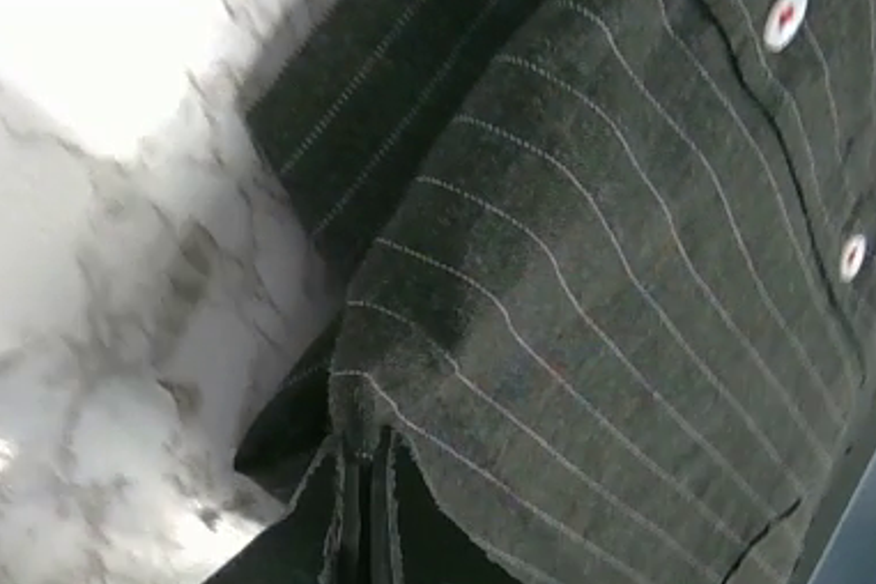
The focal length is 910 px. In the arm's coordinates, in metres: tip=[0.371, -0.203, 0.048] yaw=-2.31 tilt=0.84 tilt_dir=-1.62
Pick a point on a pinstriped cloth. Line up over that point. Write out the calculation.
Pinstriped cloth: pixel (585, 201)
Spot straight below the gripper: (234, 379)
Error right in the image: about 0.057 m
Error up in the image: about 0.033 m
Image right, in the arm's axes = (cos(yaw), sin(yaw)) = (cos(-2.31), sin(-2.31)) = (-0.674, -0.739)
Image up, in the arm's axes = (-sin(yaw), cos(yaw)) = (0.739, -0.674)
Move = error right * image right + error up * image up = 0.057 * (-0.674, -0.739) + 0.033 * (0.739, -0.674) = (-0.014, -0.064) m
Goal = tip + move = (0.371, -0.203) + (-0.014, -0.064) = (0.357, -0.267) m
Length of the move = sqrt((-0.014)^2 + (-0.064)^2) = 0.066 m
Lined up already (within 0.02 m)? 0.066 >= 0.02, so no
